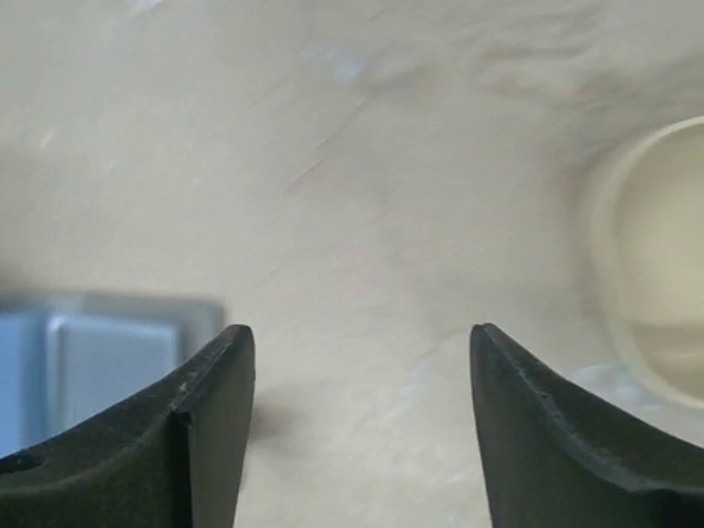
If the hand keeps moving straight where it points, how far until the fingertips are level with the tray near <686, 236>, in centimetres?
Around 9.5 centimetres forward.

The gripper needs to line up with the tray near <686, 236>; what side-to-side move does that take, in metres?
0.130 metres right.

